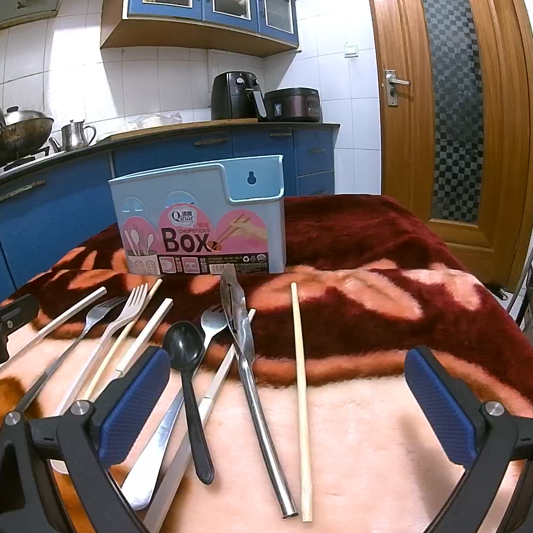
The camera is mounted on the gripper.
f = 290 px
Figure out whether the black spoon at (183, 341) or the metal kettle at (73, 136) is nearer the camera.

The black spoon.

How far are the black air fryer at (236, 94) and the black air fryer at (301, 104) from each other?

36.6 centimeters.

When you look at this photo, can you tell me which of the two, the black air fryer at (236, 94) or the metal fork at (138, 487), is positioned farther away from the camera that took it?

The black air fryer.

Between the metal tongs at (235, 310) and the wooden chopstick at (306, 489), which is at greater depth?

The metal tongs.

